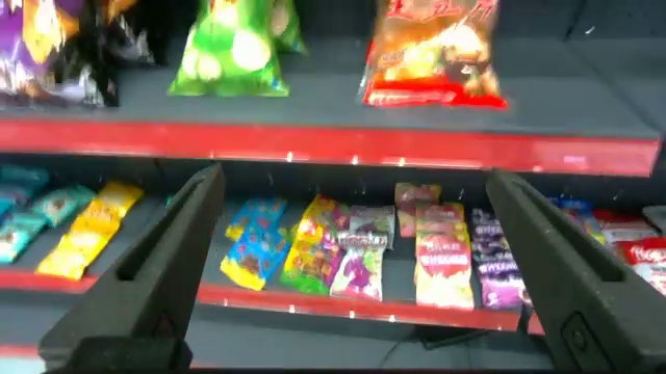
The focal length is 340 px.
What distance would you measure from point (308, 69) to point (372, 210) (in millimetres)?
425

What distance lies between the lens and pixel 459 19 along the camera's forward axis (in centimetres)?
41.7

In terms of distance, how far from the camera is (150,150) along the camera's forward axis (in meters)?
0.443

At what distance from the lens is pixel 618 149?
387 mm

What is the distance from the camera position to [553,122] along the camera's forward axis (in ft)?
1.332

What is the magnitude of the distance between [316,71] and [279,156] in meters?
0.181

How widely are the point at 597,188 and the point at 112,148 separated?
0.982 meters

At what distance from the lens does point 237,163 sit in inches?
34.34

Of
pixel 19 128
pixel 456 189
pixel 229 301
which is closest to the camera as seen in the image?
pixel 19 128

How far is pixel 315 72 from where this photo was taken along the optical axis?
524 millimetres

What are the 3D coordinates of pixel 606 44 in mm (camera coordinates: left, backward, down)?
(-462, -571, -254)

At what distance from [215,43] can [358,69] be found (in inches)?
8.27

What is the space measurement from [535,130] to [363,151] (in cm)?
20.0

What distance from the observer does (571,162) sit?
0.394 meters

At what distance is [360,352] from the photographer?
0.998m

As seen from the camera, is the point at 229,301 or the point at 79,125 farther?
the point at 229,301

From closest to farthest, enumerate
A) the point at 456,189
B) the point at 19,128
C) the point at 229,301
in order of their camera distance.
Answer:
the point at 19,128
the point at 229,301
the point at 456,189

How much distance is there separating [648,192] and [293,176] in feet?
2.769

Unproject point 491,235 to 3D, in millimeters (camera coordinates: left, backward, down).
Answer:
(-368, -782, 94)

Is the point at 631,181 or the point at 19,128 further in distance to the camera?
the point at 631,181

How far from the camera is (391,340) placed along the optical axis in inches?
40.10

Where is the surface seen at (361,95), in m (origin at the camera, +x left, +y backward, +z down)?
(-0.040, -0.453, -0.132)
